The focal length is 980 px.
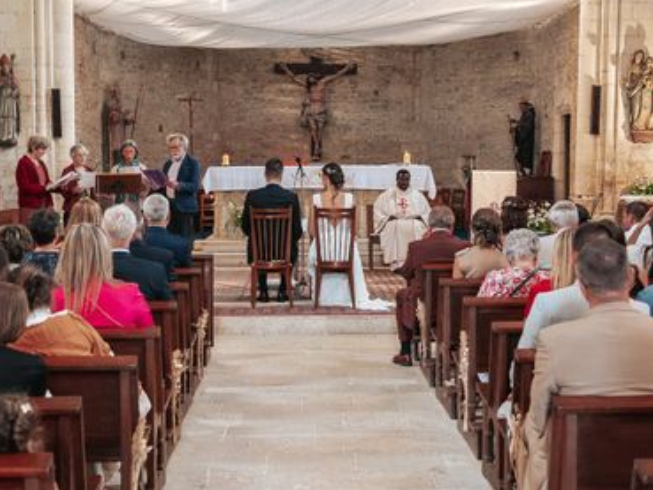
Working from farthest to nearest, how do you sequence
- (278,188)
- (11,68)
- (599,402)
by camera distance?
(11,68)
(278,188)
(599,402)

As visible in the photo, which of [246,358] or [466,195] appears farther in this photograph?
[466,195]

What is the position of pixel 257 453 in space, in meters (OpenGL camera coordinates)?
(-0.39, -1.18, -5.60)

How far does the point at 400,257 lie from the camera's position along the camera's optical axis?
10.7 metres

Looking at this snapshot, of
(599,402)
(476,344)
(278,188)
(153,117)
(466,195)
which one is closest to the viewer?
(599,402)

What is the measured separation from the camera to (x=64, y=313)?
4147mm

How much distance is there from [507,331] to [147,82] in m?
17.1

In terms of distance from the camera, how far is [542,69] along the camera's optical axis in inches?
727

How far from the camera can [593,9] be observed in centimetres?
1458

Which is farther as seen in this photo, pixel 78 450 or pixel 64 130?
pixel 64 130

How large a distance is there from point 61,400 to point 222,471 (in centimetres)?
221

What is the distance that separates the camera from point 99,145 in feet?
60.8

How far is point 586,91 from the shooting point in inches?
583

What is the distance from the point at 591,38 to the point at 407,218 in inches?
234

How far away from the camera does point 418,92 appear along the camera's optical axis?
22.8m

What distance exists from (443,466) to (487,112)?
16.3 meters

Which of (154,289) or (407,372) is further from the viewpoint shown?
(407,372)

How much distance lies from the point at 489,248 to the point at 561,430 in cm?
342

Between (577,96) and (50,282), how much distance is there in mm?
12224

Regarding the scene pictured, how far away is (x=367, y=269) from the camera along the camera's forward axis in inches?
533

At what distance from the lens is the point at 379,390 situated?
7160 millimetres

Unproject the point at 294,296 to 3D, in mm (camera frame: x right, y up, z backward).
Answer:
(-351, -561, -10839)

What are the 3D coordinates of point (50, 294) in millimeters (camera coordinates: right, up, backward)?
(-1142, -204, -4060)
